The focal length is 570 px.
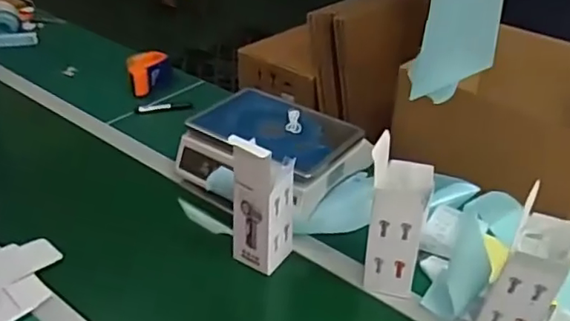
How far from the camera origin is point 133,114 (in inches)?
50.51

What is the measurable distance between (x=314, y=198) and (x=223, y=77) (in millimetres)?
1981

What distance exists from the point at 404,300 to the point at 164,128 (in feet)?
2.298

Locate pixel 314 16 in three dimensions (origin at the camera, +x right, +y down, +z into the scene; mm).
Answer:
(98, -480, 1913)

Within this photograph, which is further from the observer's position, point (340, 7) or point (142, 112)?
point (340, 7)

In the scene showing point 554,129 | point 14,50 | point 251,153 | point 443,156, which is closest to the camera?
point 251,153

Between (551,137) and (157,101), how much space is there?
2.709ft

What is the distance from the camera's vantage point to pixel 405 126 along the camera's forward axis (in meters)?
1.175

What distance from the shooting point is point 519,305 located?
0.729m

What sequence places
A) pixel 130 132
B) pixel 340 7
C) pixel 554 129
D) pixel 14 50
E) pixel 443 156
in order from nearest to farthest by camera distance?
pixel 554 129, pixel 443 156, pixel 130 132, pixel 14 50, pixel 340 7

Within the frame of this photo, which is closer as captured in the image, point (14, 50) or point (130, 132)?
point (130, 132)

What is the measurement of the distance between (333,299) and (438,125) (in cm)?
40.0

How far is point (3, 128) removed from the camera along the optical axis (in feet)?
6.724

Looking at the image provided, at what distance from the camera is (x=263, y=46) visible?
2.112m

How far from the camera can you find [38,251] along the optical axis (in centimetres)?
90.0

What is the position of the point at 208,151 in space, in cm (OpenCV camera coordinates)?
(-13.6, -1.7, 102.1)

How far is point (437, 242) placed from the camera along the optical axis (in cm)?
89.4

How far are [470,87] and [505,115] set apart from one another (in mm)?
379

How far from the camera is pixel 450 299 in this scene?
2.671ft

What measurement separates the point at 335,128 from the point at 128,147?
0.431 meters

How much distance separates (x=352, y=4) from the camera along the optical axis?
1851 millimetres

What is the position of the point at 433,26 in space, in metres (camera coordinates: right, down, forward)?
(0.118, -0.107, 0.458)
